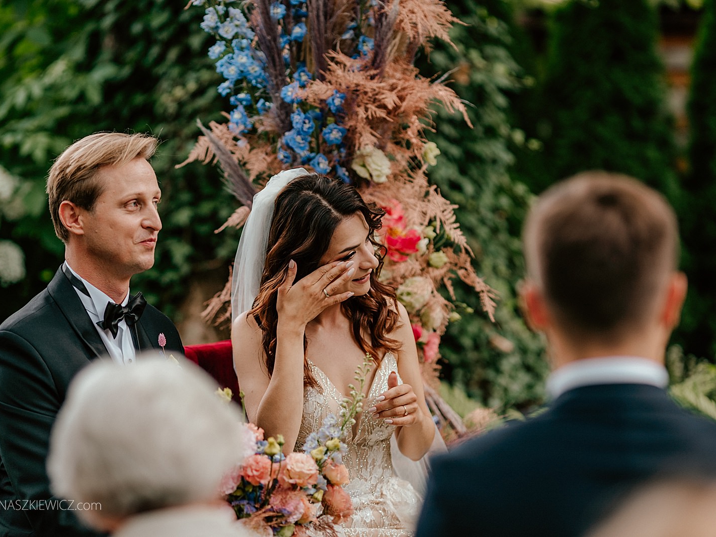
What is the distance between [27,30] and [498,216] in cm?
345

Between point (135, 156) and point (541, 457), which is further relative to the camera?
point (135, 156)

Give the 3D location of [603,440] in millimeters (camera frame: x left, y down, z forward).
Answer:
(-364, 254, 1118)

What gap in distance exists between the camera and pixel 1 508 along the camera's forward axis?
7.24ft

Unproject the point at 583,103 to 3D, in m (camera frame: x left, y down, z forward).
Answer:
(-2.17, -1.59, 7.26)

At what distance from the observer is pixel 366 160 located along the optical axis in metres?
3.04

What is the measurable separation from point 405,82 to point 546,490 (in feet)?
7.19

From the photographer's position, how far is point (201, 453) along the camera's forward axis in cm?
107

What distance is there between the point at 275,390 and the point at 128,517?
1508mm

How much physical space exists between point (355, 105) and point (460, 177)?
2.26 meters

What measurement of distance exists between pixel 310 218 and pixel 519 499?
175cm

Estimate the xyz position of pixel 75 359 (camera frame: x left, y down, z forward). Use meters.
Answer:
(0.86, 0.28, 2.26)

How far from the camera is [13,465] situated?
2.10 m

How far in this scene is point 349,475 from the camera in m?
2.82

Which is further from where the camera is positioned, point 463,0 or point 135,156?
point 463,0

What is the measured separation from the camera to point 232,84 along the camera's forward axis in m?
3.08

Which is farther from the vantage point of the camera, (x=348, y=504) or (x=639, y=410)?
(x=348, y=504)

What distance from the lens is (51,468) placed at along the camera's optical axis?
118 cm

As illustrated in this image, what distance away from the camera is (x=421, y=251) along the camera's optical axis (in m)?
3.14

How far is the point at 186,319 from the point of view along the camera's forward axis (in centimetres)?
444

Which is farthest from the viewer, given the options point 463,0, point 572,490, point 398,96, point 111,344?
point 463,0

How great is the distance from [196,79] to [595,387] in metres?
3.75

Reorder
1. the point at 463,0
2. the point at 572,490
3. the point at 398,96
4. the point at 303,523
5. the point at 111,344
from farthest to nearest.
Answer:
the point at 463,0
the point at 398,96
the point at 111,344
the point at 303,523
the point at 572,490
